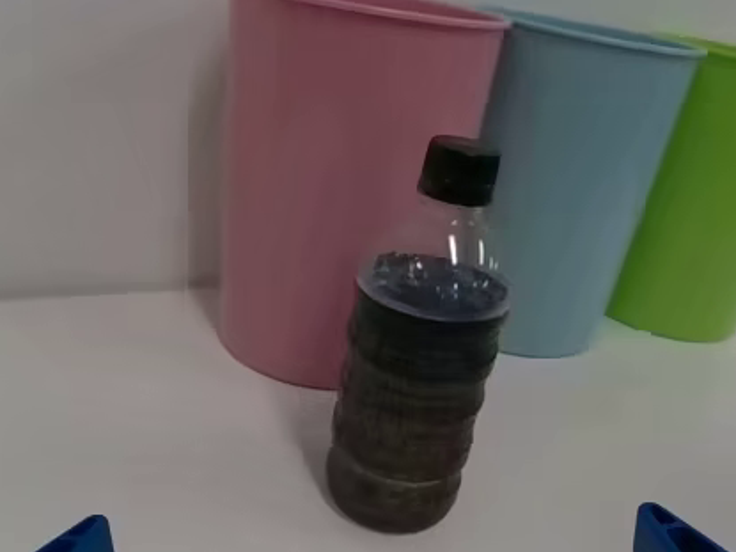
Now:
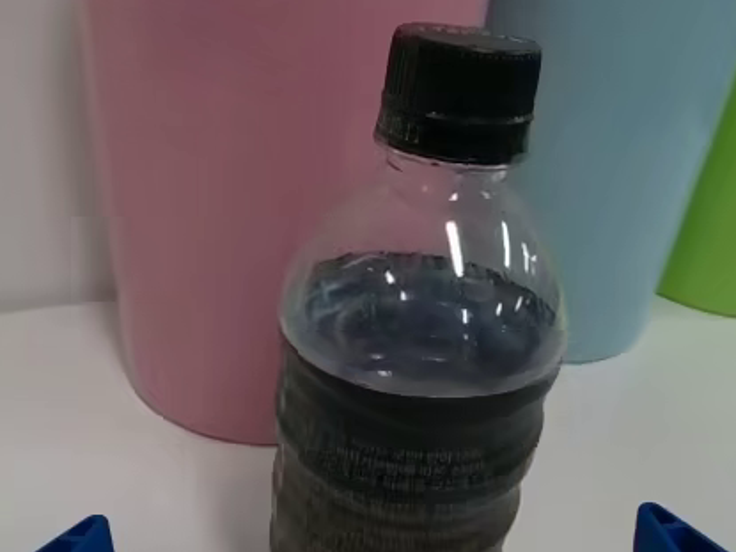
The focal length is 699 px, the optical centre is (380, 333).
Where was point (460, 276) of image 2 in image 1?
[454, 265]
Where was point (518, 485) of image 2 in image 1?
[481, 386]
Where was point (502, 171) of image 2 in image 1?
[479, 210]
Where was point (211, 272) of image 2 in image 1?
[297, 265]
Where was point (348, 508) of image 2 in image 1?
[387, 385]
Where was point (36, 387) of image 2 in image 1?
[157, 342]
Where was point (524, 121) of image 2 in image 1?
[490, 187]
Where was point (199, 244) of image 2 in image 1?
[291, 246]
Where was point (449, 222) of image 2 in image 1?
[450, 235]
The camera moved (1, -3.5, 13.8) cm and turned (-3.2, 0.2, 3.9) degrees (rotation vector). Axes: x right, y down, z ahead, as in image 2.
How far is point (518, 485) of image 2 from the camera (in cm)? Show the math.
Match in image 1: (481, 386)
Lens distortion: small
Without the rotation = (481, 386) rotated by (3.2, -0.2, -3.9) degrees = (480, 340)
Parallax in y = 340 - 485 = -145 px
Pixels from centre = 340 - 333 = 7 px
Depth = (focal length * move down - pixels from centre * move ahead) / parallax = (699 * (-3.5) - 7 * 13.8) / (-145) = (-2446.5 - 96.6) / (-145) = -2543.1 / (-145) = 17.5 cm
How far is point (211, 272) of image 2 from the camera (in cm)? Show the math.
Match in image 1: (297, 265)
Lens distortion: small
Without the rotation = (297, 265) rotated by (3.2, -0.2, -3.9) degrees = (288, 231)
Parallax in x = 288 - 211 = 77 px
Pixels from centre = 288 - 380 = -92 px
Depth = (focal length * move right - pixels from centre * move ahead) / parallax = (699 * 1 - (-92) * 13.8) / 77 = (699 - (-1269.6)) / 77 = 1968.6 / 77 = 25.6 cm
